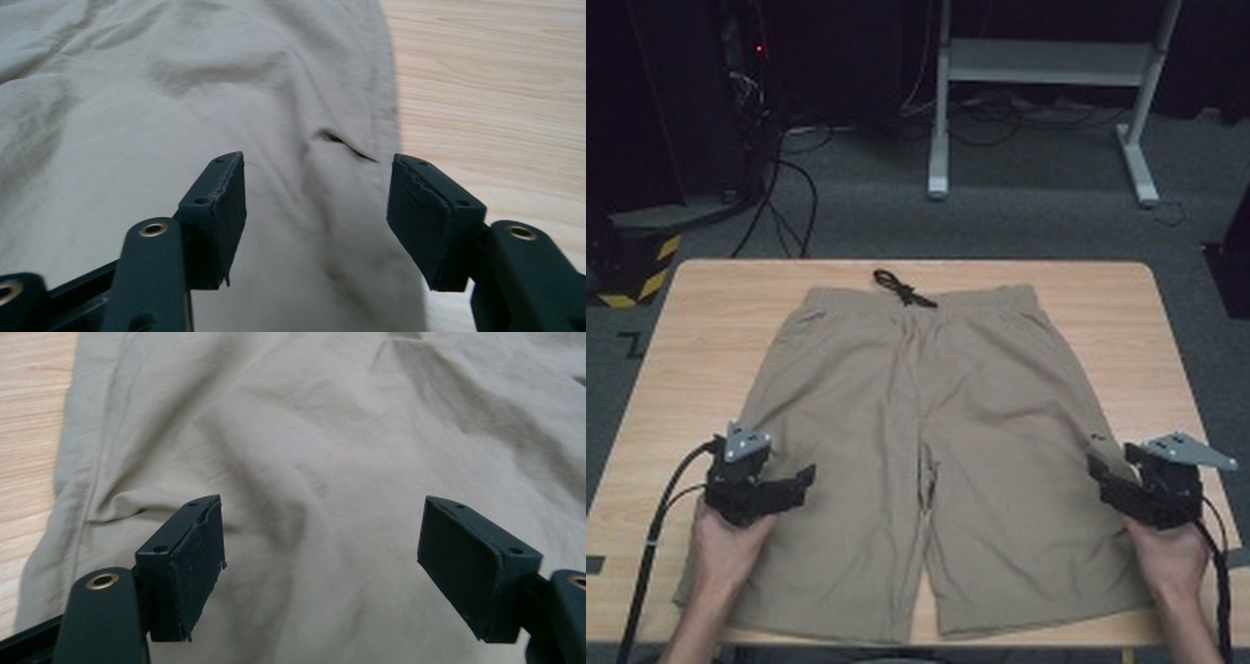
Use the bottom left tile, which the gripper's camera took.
Pixel (198, 456) or pixel (127, 583), which one's closer? Reply in plain English.
Answer: Of pixel (127, 583) and pixel (198, 456), the lower depth value goes to pixel (127, 583).
The shorts at (332, 456) or pixel (352, 387), which one's closer? Reply in plain English.
Answer: Of pixel (352, 387) and the shorts at (332, 456), the lower depth value goes to the shorts at (332, 456).
Pixel (182, 374) or pixel (317, 608), which one's closer? Reply in plain English.
Answer: Of pixel (317, 608) and pixel (182, 374), the lower depth value goes to pixel (317, 608).
Next, the distance between pixel (198, 456) and the shorts at (332, 456). (Unit: cm) Reply in plain English.
Answer: The segment joining pixel (198, 456) and the shorts at (332, 456) has a length of 6.7 cm.
